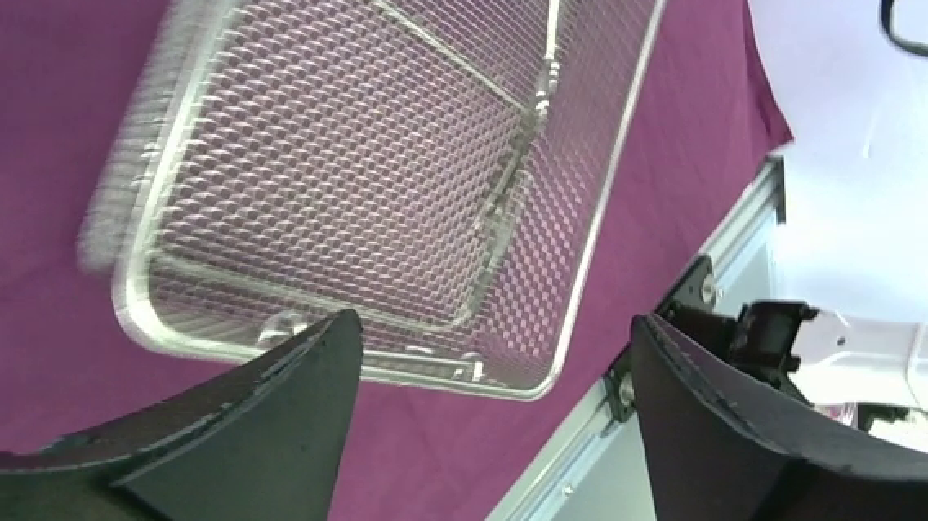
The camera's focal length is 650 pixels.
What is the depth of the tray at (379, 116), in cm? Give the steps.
Actual span: about 24.8 cm
Edge pixels: (156, 47), (612, 176)
Apparent span = sqrt((612 - 156)^2 + (176 - 47)^2) = 474 px
Depth = focal length * actual span / apparent span = 650 * 24.8 / 474 = 34.0 cm
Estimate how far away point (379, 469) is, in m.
0.38
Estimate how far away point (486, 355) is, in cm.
40.9
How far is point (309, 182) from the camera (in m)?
0.32
